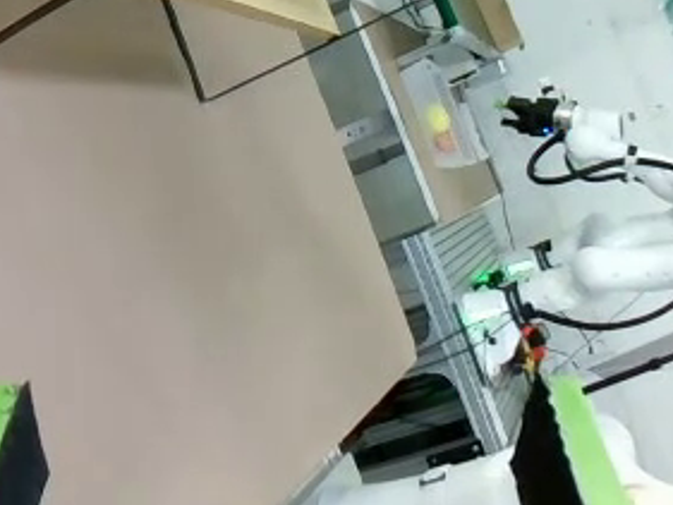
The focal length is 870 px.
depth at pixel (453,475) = 1069 millimeters
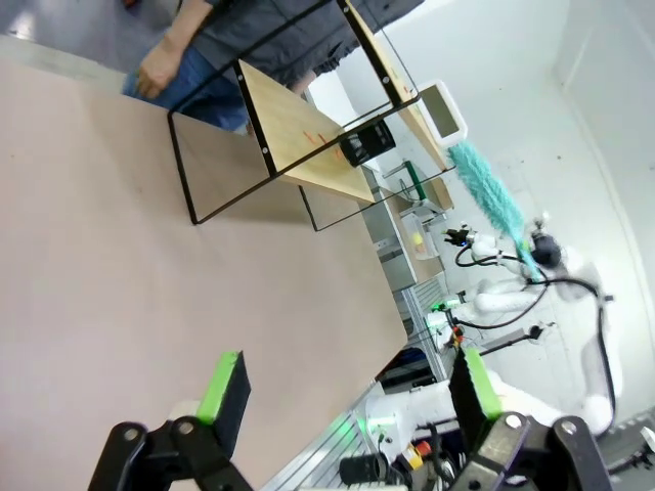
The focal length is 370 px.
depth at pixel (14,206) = 282 millimeters
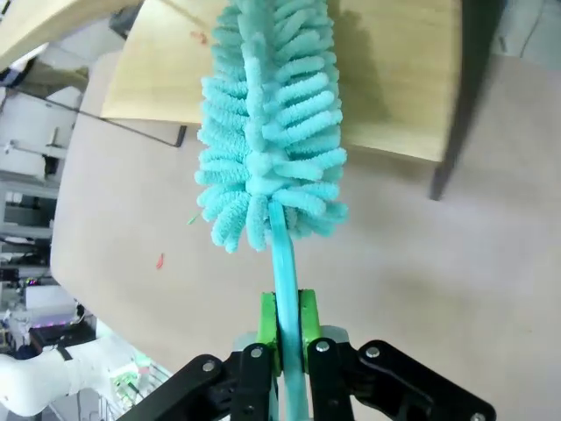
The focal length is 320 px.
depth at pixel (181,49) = 298 millimeters
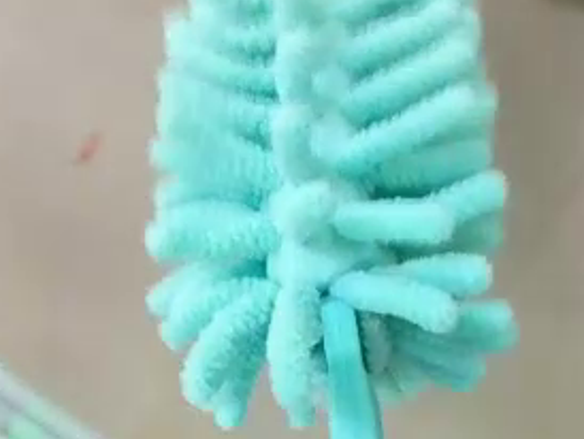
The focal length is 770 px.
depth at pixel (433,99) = 147 millimeters
